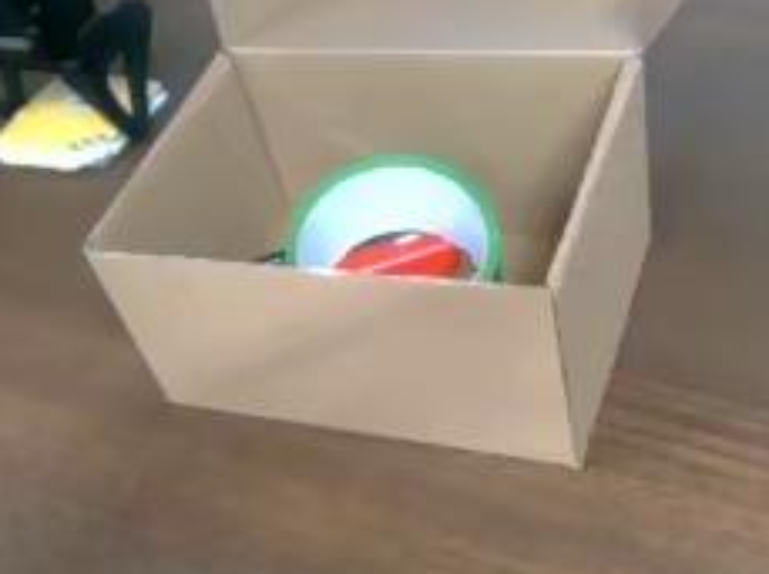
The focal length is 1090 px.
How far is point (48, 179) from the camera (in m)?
0.655
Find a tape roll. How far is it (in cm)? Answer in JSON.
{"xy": [391, 196], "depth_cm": 46.8}
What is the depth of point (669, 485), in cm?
41.4
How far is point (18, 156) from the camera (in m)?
0.667
